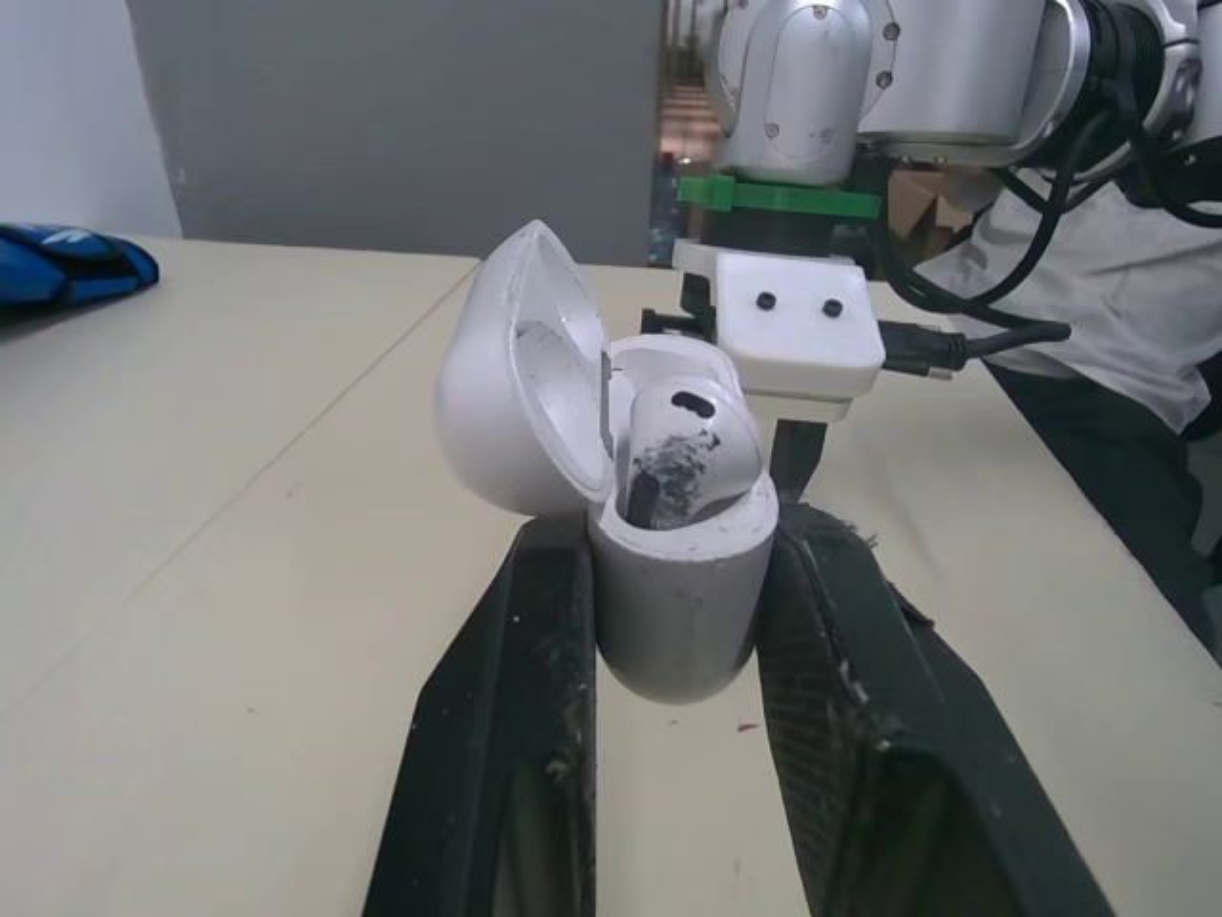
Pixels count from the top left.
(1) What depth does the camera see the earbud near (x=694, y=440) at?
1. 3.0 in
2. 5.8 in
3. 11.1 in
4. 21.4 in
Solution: 1. 3.0 in
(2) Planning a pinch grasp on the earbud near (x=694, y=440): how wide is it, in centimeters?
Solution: 1.4 cm
